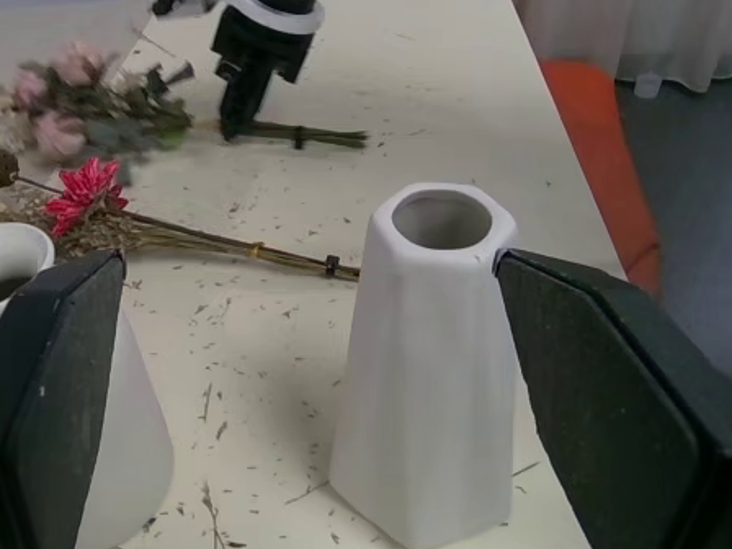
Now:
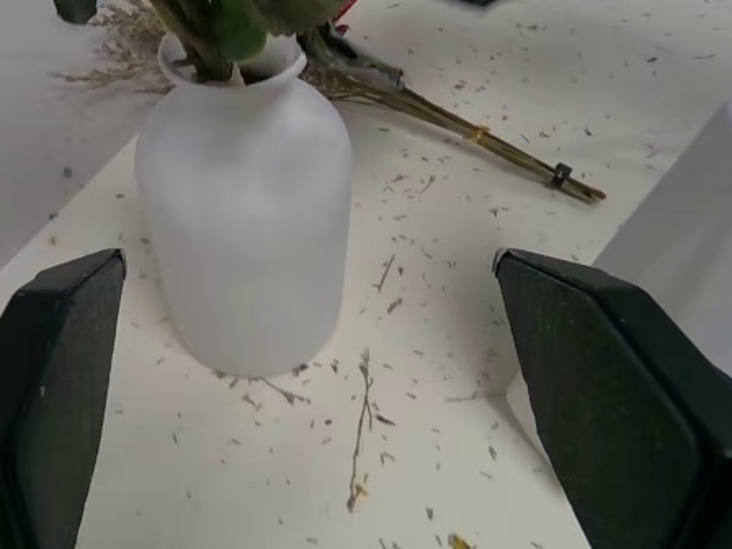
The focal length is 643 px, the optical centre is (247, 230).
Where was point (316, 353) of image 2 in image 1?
[161, 503]
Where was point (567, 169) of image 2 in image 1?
[335, 258]
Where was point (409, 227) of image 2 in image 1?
[218, 352]
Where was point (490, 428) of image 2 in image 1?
[329, 516]
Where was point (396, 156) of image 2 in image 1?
[193, 289]
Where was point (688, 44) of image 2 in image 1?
[404, 124]
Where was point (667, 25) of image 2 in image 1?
[385, 112]
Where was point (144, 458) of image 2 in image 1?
out of view
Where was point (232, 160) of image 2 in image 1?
hidden
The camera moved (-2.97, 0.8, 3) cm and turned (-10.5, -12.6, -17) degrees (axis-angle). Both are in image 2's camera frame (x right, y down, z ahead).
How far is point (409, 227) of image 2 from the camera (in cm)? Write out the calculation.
In image 1: (218, 352)
Lens distortion: small
Corrected for the turn = (218, 352) rotated by (10.5, 12.6, 17) degrees = (341, 242)
Shift in x = 341 − 409 = -68 px
Pixels from centre = 341 − 247 = 94 px
Depth = (focal length × move right − pixels from centre × move ahead) / shift = (643 × (-2.97) − 94 × 3) / (-68) = (-1909.71 − 282) / (-68) = -2191.71 / (-68) = 32.2 cm
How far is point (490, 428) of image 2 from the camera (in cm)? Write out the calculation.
In image 1: (329, 516)
Lens distortion: small
Corrected for the turn = (329, 516) rotated by (10.5, 12.6, 17) degrees = (397, 425)
Shift in x = 397 − 490 = -93 px
Pixels from centre = 397 − 247 = 150 px
Depth = (focal length × move right − pixels from centre × move ahead) / shift = (643 × (-2.97) − 150 × 3) / (-93) = (-1909.71 − 450) / (-93) = -2359.71 / (-93) = 25.4 cm
